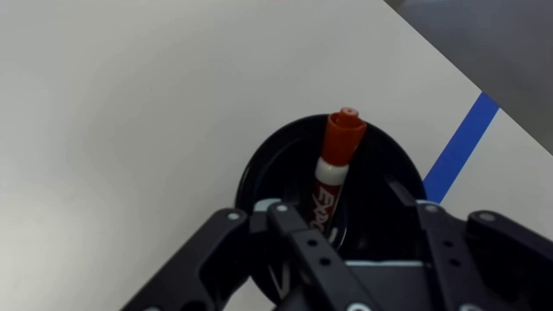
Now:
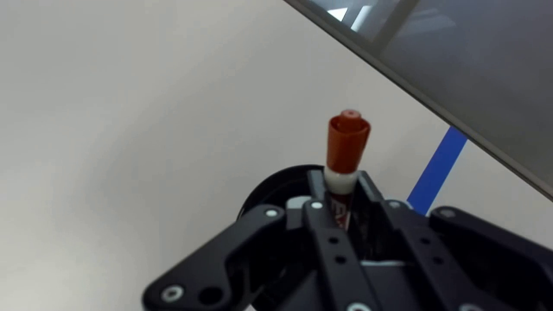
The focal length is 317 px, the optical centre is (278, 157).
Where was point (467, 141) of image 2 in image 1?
[499, 109]
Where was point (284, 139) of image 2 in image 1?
[292, 93]
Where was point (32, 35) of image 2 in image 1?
out of view
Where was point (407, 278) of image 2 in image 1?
on the gripper
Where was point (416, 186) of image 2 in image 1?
[439, 160]
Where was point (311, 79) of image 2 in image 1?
[328, 25]
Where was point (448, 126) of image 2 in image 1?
[480, 91]
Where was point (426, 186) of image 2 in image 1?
[449, 160]
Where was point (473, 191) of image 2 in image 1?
[500, 169]
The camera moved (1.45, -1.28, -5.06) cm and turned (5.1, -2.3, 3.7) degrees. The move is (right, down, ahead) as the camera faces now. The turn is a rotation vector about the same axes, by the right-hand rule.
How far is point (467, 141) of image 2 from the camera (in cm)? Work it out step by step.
In image 1: (499, 109)
Lens distortion: small
With the camera's turn undone = (499, 109) rotated by (-5.1, 2.3, -3.7) degrees = (513, 122)
Parallax in x = 513 - 467 = 46 px
Pixels from centre = 513 - 278 = 235 px
Depth = (focal length · move right - pixels from centre · move ahead) / parallax = (317 · 1.45 - 235 · (-5.06)) / 46 = (459.65 - (-1189.1)) / 46 = 1648.75 / 46 = 35.8 cm
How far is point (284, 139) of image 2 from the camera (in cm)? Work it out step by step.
In image 1: (292, 93)
Lens distortion: small
With the camera's turn undone = (292, 93) rotated by (-5.1, 2.3, -3.7) degrees = (301, 121)
Parallax in y = 121 - 139 = -18 px
Pixels from centre = 121 - 157 = -36 px
Depth = (focal length · move down - pixels from centre · move ahead) / parallax = (317 · (-1.28) - (-36) · (-5.06)) / (-18) = (-405.76 - 182.16) / (-18) = -587.92 / (-18) = 32.7 cm
